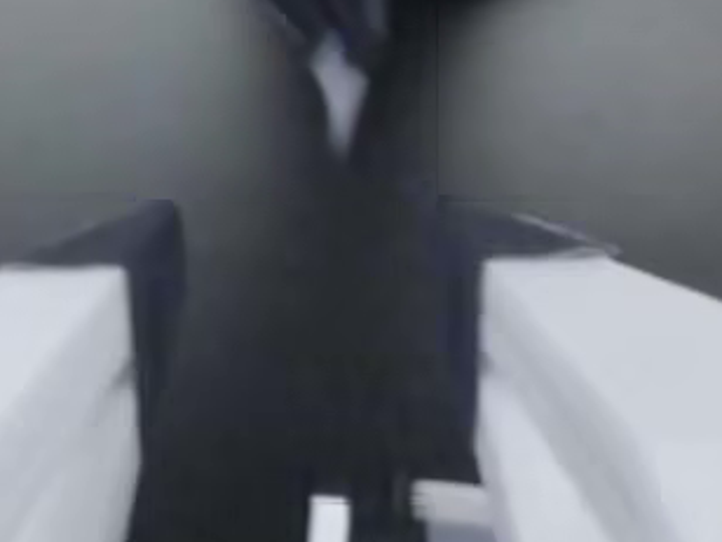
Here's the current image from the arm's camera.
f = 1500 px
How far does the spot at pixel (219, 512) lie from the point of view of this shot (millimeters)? ~394 millimeters
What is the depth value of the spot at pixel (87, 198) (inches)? ~18.7 inches
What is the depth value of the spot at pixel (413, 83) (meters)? ~0.533 meters
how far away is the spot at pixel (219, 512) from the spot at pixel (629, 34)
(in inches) ~10.6 inches
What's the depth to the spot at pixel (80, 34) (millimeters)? ~539 millimeters
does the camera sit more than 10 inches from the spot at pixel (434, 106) yes
